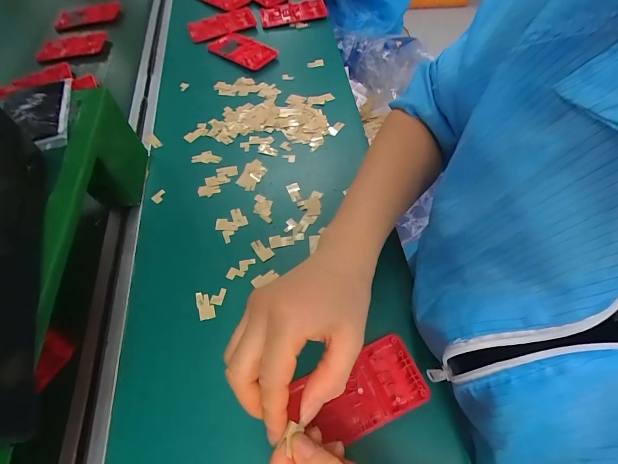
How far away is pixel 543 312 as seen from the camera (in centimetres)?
18.2

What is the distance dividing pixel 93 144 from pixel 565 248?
1.365ft

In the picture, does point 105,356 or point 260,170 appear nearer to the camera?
point 105,356

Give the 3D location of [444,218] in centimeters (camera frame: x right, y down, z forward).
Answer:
(10.9, -1.1, 26.9)

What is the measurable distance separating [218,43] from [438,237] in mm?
545

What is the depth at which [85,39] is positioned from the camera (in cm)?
63.7

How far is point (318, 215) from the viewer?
1.320ft

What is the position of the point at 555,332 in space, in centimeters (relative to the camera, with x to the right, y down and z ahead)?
(12.5, 5.1, 16.9)

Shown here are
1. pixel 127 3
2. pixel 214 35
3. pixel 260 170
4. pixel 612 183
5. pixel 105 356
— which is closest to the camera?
pixel 612 183

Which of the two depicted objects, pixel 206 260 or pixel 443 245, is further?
pixel 206 260

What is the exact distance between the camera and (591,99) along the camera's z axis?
168mm

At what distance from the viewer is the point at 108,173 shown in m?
0.369

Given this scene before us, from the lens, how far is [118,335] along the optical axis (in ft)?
1.117

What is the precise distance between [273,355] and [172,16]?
2.106ft

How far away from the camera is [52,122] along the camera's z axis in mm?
345

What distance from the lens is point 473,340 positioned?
205mm

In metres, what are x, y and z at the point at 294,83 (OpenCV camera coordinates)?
(-0.024, -0.247, 0.558)

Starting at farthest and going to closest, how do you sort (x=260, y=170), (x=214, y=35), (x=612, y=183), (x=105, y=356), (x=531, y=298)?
(x=214, y=35), (x=260, y=170), (x=105, y=356), (x=531, y=298), (x=612, y=183)

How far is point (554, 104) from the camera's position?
0.643 ft

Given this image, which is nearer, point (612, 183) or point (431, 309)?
point (612, 183)

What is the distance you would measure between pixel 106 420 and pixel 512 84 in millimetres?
421

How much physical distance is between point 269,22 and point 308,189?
0.412 meters

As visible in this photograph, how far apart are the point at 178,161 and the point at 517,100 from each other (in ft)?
1.320
